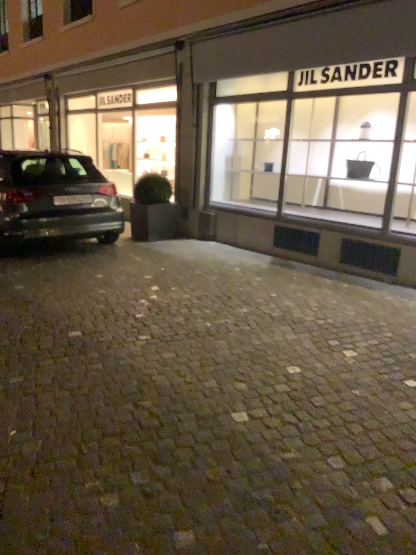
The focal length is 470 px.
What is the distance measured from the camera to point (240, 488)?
6.61 feet

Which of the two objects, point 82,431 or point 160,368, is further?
point 160,368

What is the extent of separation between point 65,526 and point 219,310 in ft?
8.50

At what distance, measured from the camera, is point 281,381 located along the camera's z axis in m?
2.94

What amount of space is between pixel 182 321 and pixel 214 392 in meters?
1.22

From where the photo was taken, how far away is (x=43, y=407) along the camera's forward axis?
2.63 metres

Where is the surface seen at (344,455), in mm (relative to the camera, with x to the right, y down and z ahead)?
(660, 882, 2236)

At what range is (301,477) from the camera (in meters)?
2.09

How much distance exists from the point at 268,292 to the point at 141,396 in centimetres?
223

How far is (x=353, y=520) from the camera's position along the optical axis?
183cm

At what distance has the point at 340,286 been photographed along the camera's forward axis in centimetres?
491

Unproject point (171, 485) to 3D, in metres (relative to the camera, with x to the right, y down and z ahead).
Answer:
(-0.16, 0.93, 2.02)

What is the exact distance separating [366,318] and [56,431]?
8.95ft

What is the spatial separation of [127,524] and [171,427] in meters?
0.68

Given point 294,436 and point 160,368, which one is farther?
point 160,368

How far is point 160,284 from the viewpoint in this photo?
4969 millimetres

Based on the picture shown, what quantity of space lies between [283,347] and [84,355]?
1.45 m

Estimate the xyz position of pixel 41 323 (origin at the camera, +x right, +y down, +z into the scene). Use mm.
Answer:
(-1378, 429, 3867)

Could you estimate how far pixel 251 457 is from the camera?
222cm

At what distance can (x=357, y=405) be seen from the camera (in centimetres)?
268
